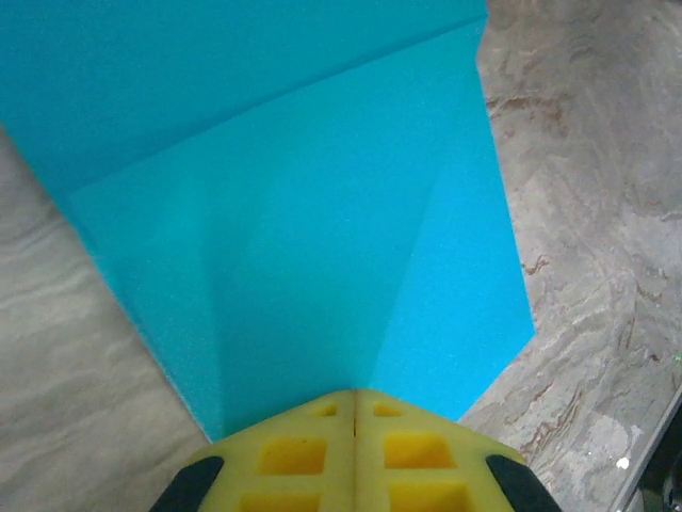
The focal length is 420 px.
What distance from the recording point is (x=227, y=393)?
7.6cm

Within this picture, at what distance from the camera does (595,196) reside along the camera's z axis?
15.3cm

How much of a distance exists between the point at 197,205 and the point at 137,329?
0.02 m

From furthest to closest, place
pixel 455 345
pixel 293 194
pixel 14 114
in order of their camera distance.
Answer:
pixel 455 345
pixel 293 194
pixel 14 114

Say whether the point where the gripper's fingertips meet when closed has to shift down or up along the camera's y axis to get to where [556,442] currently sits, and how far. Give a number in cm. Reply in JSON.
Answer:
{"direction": "down", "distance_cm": 3.6}

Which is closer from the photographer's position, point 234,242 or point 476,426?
point 234,242

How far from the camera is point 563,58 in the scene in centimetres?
13.0

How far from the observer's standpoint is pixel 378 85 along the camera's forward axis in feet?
0.29

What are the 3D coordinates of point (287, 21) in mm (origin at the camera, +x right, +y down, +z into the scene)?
(-11, -42, 75)

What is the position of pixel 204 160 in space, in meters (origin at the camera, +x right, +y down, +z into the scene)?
(-0.023, -0.016, 0.068)

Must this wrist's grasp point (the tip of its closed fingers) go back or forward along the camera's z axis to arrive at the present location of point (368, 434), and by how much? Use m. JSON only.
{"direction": "back", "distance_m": 0.024}

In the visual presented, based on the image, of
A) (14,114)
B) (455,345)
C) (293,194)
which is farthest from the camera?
(455,345)

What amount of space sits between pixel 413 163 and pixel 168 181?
5.4cm

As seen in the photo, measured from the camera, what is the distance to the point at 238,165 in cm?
7.2

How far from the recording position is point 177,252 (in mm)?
68

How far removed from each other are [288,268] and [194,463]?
0.04 metres

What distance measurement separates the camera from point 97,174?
6.0cm

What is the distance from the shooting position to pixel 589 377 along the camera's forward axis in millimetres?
169

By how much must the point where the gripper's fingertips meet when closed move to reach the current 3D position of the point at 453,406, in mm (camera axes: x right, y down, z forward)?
(29, 7, 23)

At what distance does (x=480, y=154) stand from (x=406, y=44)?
0.113ft

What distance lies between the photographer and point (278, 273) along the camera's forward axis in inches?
3.10

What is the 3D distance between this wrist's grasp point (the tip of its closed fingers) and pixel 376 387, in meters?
0.009

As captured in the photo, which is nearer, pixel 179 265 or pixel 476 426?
pixel 179 265

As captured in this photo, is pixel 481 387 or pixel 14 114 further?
pixel 481 387

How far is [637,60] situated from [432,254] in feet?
0.44

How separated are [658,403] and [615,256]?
0.373ft

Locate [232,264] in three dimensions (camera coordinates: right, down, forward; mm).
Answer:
(-20, 1, 73)
